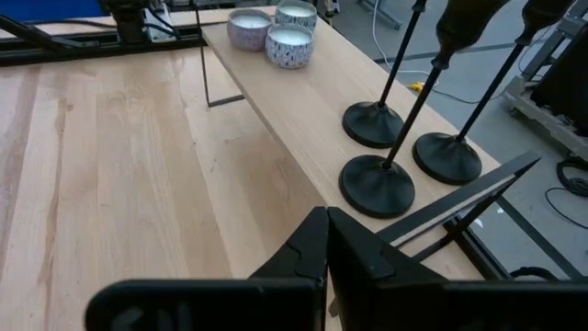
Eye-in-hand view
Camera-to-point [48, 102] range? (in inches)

20.0

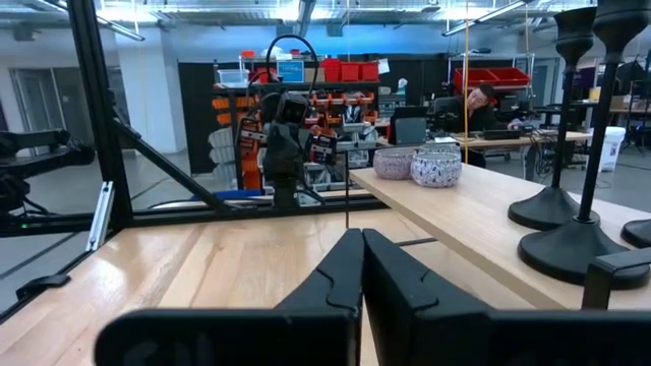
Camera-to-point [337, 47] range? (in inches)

194.6

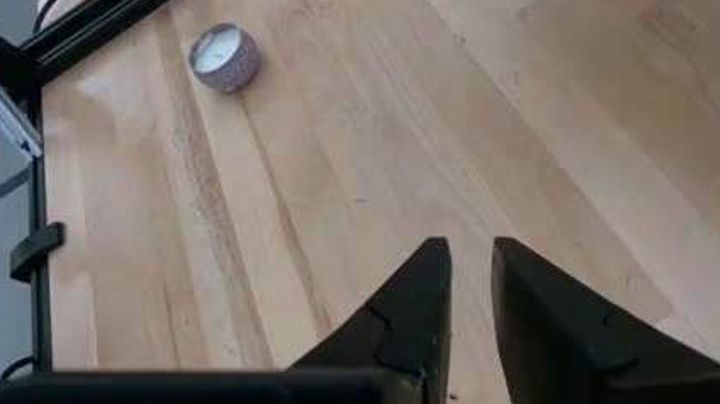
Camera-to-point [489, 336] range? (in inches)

13.0

